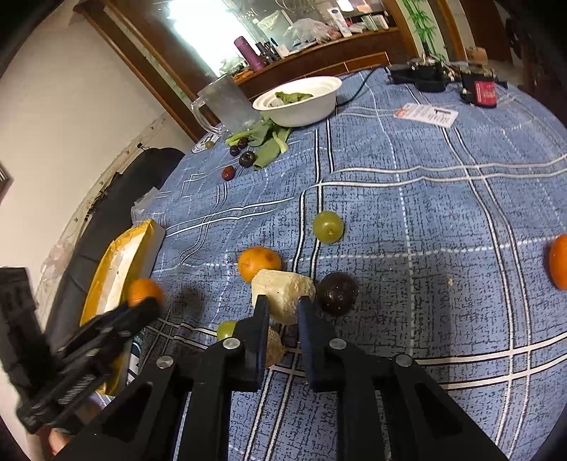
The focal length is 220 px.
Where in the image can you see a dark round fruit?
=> (337, 293)
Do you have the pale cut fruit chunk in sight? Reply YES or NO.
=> YES.
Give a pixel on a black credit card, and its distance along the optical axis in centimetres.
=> Not in the image.
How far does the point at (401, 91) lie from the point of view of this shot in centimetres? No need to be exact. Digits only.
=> 25
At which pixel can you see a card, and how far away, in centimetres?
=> (427, 114), 19 cm
